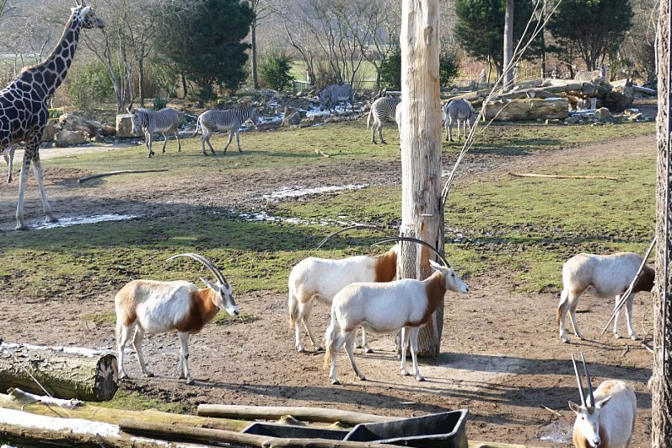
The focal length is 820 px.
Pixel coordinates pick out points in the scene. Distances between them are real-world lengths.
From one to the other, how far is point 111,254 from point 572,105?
20.4 m

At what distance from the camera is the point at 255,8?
36.2m

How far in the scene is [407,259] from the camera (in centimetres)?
769

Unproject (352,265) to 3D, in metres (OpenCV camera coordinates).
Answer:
(0.15, 0.39, 7.83)

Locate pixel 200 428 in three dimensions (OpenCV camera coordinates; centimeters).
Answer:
(-75, 113, 454)

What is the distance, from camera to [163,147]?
22522 millimetres

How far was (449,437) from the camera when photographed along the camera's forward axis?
4.28 metres

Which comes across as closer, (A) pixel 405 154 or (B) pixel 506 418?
(B) pixel 506 418

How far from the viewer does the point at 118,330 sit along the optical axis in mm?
7161

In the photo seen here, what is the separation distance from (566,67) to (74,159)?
84.2 feet

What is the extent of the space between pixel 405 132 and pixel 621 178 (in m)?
9.81

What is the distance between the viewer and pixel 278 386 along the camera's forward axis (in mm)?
7063

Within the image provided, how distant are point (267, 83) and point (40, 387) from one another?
105 ft

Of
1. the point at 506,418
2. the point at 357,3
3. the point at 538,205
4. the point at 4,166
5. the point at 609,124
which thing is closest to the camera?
the point at 506,418

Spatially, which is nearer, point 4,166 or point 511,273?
point 511,273

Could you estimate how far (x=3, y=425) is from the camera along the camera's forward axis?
4752mm

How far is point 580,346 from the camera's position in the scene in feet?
25.5

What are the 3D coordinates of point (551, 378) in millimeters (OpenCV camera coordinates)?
(1842, 1321, 7083)

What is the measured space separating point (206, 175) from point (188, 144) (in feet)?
20.6

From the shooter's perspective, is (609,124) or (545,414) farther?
(609,124)

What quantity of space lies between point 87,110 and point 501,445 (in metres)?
28.3

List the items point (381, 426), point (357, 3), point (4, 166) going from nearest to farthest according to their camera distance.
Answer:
point (381, 426) < point (4, 166) < point (357, 3)

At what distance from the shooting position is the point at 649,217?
12.6 meters
